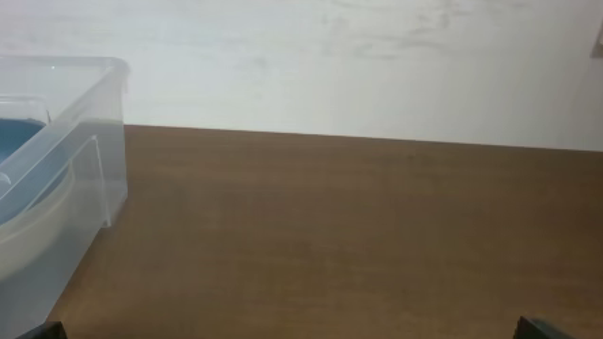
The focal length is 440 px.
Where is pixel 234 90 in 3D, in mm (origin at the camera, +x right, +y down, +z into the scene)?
(-93, -108, 605)

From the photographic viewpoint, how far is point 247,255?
383mm

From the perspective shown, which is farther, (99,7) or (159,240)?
(99,7)

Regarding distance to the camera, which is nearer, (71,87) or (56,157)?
(56,157)

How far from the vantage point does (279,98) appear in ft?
1.993

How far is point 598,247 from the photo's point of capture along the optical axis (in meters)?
0.420

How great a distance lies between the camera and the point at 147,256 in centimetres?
37.4

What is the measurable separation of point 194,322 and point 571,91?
0.543m

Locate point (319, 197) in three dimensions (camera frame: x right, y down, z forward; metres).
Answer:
(0.019, 0.030, 0.476)

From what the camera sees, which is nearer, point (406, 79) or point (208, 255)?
point (208, 255)

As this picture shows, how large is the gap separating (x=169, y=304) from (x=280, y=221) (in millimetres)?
142

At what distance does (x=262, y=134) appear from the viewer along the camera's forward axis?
0.621 metres

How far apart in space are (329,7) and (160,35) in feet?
0.729

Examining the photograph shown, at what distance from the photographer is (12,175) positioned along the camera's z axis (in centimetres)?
22.1

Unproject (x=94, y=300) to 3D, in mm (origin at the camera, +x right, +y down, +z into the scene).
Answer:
(-159, 101, 326)

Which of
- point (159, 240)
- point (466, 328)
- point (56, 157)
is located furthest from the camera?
point (159, 240)

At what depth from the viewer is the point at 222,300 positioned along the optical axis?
13.15 inches

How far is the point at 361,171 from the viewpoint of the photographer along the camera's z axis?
1.759ft

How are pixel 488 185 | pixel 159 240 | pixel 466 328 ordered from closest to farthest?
pixel 466 328 → pixel 159 240 → pixel 488 185

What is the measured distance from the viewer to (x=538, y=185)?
20.64 inches

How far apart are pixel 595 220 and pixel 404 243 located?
21.5 centimetres

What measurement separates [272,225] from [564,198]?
1.076ft

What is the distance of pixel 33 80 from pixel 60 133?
19.0 centimetres
